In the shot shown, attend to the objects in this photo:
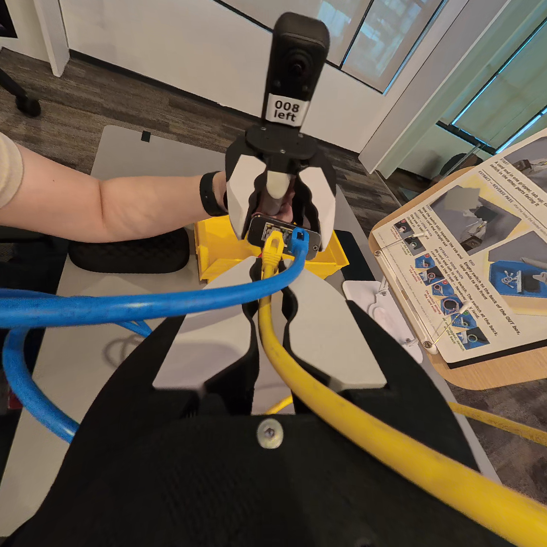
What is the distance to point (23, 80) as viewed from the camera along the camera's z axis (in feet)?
5.227

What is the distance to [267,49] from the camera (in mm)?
2218

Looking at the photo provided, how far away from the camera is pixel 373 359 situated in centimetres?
7.1

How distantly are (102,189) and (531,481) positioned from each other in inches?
96.81

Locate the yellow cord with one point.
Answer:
(267, 313)

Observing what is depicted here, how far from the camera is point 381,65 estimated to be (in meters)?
2.579

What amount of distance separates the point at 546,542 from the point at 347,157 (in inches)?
150.07

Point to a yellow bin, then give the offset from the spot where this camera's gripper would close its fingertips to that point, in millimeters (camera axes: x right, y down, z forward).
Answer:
[219,251], offset (-116, -40, 352)

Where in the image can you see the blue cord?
(148, 304)

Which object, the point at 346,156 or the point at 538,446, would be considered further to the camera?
the point at 346,156

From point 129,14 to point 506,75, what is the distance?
4.428 m

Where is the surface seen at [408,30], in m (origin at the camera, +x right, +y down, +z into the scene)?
(1.397, -2.518, 2.382)

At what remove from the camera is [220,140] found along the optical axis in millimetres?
2170

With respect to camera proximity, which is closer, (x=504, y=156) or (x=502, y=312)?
(x=502, y=312)

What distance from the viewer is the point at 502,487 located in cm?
3.7

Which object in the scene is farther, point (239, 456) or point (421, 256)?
point (421, 256)

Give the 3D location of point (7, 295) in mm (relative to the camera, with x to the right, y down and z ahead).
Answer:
(-130, 11, 112)

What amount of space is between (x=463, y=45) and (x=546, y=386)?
10.799 ft

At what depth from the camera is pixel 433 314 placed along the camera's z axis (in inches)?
15.60

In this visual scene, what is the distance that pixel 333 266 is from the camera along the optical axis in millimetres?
475
